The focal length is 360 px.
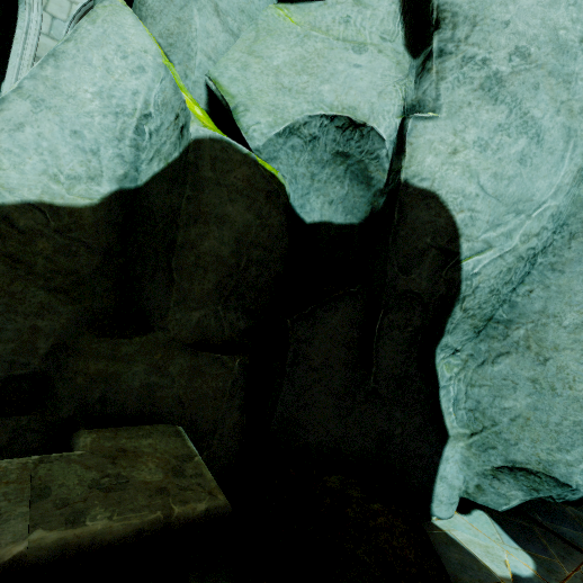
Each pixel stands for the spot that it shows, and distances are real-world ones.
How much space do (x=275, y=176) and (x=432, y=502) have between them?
11.5 feet

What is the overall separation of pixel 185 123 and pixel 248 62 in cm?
96

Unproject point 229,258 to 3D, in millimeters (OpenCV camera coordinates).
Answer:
(-504, -280, 2954)

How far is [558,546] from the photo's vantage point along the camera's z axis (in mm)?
3714

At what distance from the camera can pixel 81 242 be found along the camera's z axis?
2.86 m

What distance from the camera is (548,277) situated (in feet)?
10.7

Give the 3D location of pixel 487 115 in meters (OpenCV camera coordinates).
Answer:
(1.69, -1.52, 2.95)

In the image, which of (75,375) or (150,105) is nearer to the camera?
(75,375)

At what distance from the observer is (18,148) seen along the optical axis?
2647 mm

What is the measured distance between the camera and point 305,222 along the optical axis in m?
3.63

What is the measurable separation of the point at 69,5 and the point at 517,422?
9750 mm

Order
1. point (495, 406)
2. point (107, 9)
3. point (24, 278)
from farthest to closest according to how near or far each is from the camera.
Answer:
point (495, 406), point (107, 9), point (24, 278)

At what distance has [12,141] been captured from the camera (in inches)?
103

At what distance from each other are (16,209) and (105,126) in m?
0.91

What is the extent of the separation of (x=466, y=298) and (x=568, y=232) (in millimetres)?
1141

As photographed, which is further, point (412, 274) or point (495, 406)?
point (495, 406)

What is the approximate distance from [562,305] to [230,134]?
3.41m

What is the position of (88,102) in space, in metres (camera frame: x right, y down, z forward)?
(-1.59, -1.49, 2.80)

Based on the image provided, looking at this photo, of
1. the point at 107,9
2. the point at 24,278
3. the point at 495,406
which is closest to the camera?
the point at 24,278

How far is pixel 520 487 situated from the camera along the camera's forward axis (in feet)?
11.1

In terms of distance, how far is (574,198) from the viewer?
10.5 ft

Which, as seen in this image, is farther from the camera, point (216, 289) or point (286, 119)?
point (286, 119)

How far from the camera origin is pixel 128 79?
290 cm
